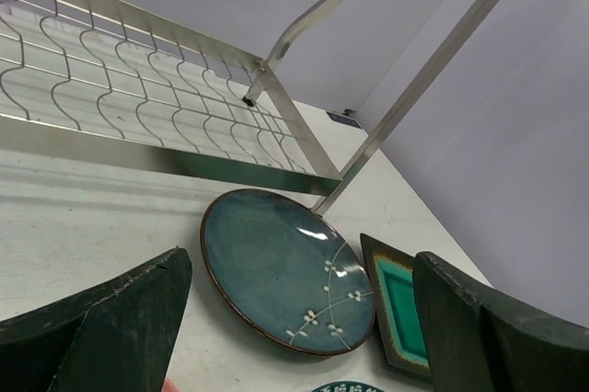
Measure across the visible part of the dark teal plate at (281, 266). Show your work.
Actual size ≈ 20.6 cm
Edges: (215, 200), (359, 344)
Apparent size = √((359 - 215)² + (344 - 200)²) = 204 px
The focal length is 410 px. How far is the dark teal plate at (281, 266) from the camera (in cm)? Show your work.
Distance from the camera = focal length × actual size / apparent size = 410 × 20.6 / 204 = 41.4 cm
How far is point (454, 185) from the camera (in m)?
0.866
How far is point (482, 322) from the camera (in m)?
0.086
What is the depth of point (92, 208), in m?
0.368
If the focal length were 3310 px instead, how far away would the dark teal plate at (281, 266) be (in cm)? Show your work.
Distance from the camera = focal length × actual size / apparent size = 3310 × 20.6 / 204 = 334.2 cm
